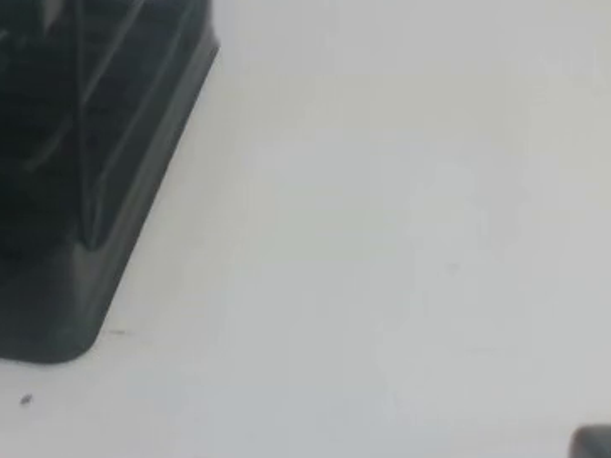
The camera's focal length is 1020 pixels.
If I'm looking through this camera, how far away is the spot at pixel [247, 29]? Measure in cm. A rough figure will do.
about 63 centimetres
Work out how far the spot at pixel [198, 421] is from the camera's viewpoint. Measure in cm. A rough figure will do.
about 33 centimetres
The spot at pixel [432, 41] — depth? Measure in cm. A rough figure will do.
about 63 centimetres
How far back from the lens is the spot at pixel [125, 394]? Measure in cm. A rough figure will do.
about 34 centimetres
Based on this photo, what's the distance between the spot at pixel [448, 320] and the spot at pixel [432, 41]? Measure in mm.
about 279 millimetres
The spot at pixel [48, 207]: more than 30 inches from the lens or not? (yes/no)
no
